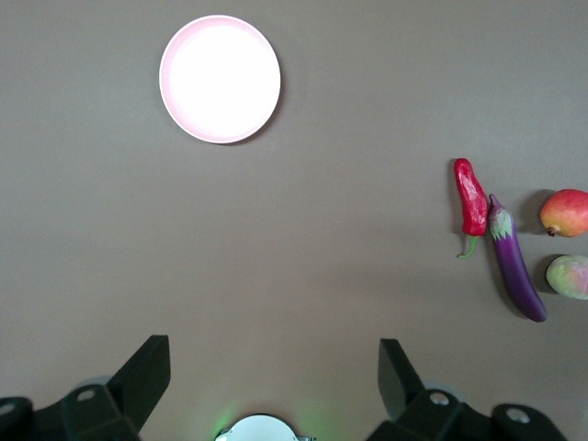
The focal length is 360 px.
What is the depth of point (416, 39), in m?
0.581
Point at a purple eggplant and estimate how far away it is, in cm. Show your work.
Position in the image: (521, 289)
Edges: (489, 198), (533, 321)
Apparent size = sqrt((533 - 489)^2 + (321 - 198)^2) = 131 px
Physical size ≈ 23.6 cm
Depth = focal length * physical size / apparent size = 360 * 23.6 / 131 = 64.9 cm
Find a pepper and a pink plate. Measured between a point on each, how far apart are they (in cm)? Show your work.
Pepper: pixel (474, 201), depth ≈ 59.2 cm
Pink plate: pixel (219, 69), depth ≈ 58.8 cm
Gap across the image ≈ 47.9 cm
Depth gap = 59.2 - 58.8 = 0.4 cm
Distance = sqrt(gap across the image^2 + depth gap^2) = sqrt(47.9^2 + 0.4^2) = 47.9 cm
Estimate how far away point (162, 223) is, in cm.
64.3
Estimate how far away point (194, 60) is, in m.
0.586
